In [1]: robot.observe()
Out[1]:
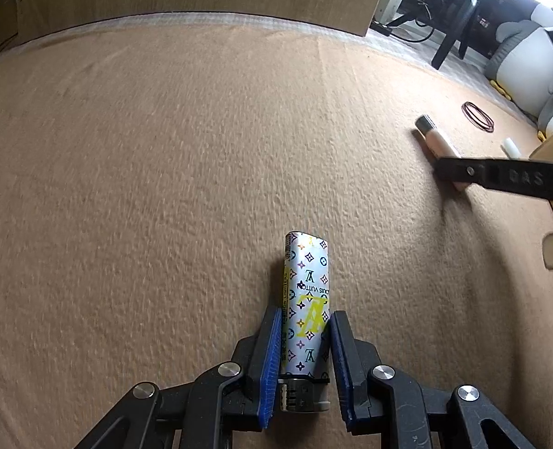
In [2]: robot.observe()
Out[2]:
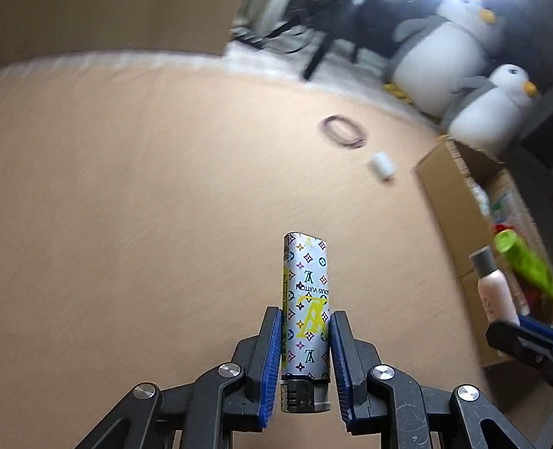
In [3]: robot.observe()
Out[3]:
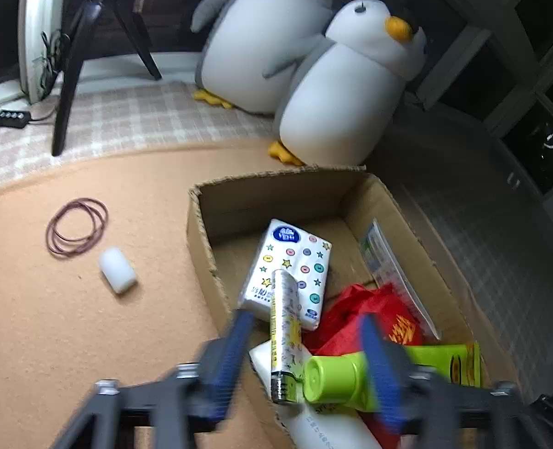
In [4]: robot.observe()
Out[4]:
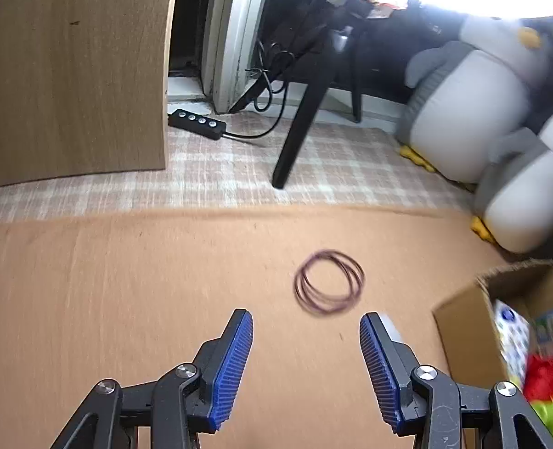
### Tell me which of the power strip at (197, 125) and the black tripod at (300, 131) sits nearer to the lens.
The black tripod

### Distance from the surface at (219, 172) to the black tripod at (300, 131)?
Approx. 0.09 metres

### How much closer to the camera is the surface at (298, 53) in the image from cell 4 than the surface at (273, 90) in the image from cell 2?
0.06 metres

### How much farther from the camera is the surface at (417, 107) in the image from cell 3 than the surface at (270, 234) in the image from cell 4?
0.45 metres

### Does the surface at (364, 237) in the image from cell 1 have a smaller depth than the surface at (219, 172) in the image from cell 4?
Yes

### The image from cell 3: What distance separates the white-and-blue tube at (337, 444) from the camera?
Approx. 0.12 metres

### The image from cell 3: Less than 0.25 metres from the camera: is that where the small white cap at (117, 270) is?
Yes

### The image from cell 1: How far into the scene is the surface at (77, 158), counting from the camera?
Approx. 0.15 metres

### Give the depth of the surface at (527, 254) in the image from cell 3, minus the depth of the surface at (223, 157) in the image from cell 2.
0.24 metres

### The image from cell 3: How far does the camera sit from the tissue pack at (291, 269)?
Approx. 0.20 metres

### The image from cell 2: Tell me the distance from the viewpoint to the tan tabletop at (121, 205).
Approx. 0.18 metres

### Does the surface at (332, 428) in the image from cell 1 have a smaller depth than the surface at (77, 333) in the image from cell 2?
Yes

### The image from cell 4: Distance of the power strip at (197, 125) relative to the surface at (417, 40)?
Approx. 0.31 metres

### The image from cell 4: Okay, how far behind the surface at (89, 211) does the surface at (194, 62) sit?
Approx. 0.10 metres

